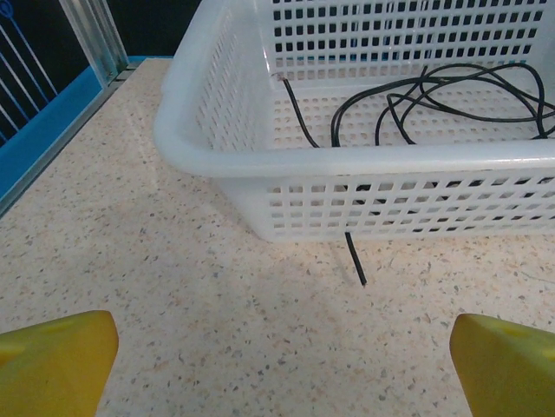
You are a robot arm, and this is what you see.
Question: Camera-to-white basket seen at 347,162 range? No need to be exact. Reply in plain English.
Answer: The camera is 127 millimetres from the white basket seen at 347,162.

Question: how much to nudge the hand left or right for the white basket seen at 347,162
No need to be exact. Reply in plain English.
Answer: 24 millimetres to the right to line up with the white basket seen at 347,162.

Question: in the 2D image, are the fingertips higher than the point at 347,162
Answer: No.

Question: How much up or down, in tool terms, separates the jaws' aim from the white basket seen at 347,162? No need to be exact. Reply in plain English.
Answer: Roughly 30 millimetres up.

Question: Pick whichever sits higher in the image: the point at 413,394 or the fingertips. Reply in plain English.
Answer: In the image, the fingertips appear higher than the point at 413,394.

